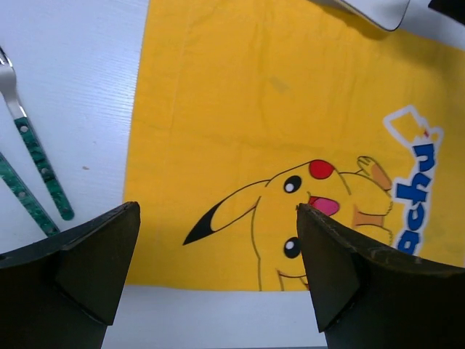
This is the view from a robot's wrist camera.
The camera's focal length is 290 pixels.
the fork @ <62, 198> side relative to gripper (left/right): Left.
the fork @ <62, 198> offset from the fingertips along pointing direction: 9.2cm.
